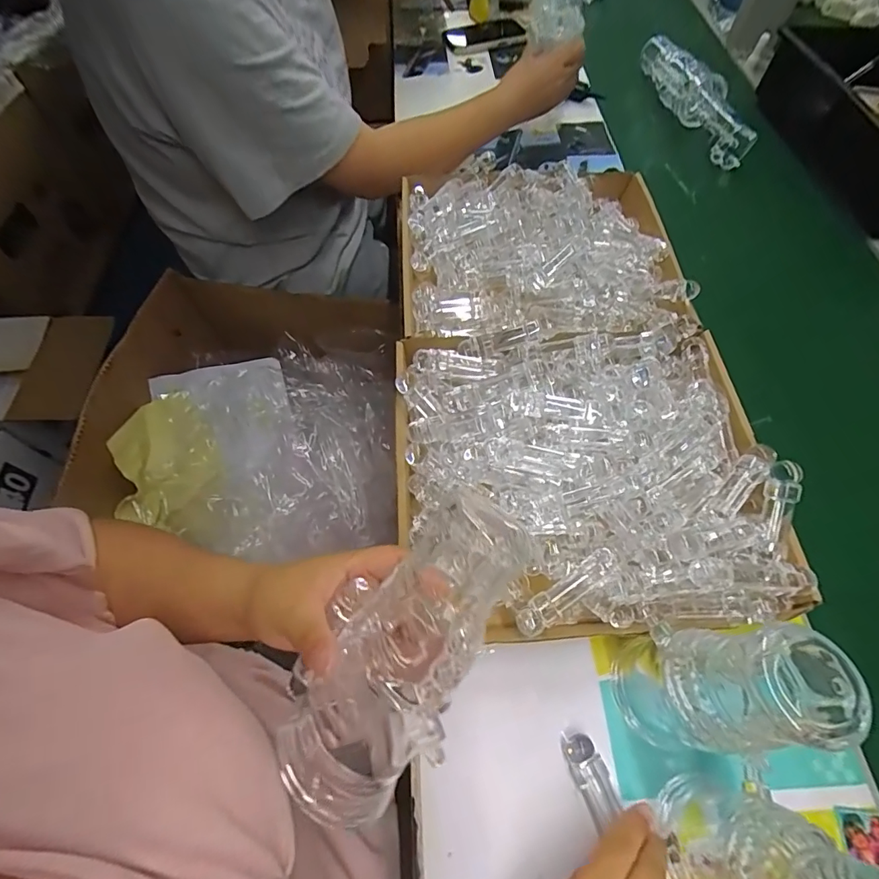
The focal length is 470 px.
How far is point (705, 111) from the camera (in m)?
0.730
